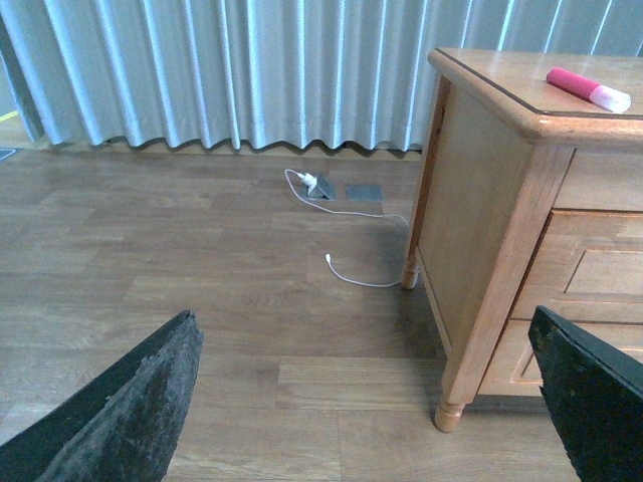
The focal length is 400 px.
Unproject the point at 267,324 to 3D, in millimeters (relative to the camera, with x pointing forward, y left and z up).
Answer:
(865, 116, -168)

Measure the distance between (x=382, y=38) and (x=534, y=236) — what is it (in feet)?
4.205

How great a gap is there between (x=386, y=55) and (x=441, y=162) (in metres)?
0.998

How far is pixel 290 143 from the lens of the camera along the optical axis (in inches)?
67.20

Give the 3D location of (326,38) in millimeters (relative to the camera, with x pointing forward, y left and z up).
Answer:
(1465, -17, 765)

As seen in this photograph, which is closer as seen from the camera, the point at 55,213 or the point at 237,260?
the point at 237,260

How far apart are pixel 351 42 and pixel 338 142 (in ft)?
1.255

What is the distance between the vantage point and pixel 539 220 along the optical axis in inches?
16.13

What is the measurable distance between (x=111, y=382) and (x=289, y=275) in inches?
37.11

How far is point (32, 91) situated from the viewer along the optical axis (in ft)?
4.938

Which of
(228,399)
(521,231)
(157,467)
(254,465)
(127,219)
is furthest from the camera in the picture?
(127,219)

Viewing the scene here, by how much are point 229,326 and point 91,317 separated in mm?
304

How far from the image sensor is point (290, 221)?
123.5 cm

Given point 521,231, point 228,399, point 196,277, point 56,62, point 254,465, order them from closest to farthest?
point 521,231 → point 254,465 → point 228,399 → point 196,277 → point 56,62

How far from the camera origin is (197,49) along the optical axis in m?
1.442

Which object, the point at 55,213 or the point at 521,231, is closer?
the point at 521,231

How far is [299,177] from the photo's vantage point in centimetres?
150.5

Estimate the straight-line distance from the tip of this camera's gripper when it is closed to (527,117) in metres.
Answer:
0.334

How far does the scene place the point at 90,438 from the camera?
0.062 m

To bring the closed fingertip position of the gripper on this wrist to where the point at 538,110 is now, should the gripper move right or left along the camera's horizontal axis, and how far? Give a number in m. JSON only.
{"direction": "right", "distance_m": 0.182}

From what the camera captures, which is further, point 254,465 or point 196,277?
point 196,277

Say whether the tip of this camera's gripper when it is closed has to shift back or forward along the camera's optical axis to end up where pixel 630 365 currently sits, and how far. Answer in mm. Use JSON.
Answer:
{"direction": "back", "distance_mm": 24}

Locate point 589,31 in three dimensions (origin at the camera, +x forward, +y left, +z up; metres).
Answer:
(1.373, -0.925, 0.744)

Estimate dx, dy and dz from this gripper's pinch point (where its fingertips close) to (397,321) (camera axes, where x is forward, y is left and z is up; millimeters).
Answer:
(785, -159, -145)

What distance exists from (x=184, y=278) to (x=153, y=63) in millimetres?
921

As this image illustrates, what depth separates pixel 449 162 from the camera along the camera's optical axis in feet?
2.150

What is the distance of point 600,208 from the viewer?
40.4 centimetres
